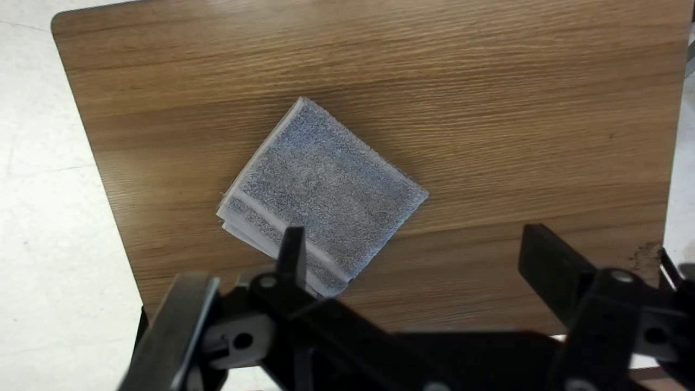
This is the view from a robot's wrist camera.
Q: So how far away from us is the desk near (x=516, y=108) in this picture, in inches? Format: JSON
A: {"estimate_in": 16.6}
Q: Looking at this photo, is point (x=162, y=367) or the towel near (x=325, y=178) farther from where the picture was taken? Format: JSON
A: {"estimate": "towel near (x=325, y=178)"}
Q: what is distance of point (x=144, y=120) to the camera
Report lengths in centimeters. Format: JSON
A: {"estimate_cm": 43.2}
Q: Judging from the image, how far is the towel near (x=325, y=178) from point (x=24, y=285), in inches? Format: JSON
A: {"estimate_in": 55.2}
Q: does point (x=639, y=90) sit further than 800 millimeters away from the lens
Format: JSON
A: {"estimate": false}
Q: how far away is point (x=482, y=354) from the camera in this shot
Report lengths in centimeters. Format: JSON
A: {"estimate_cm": 8.8}
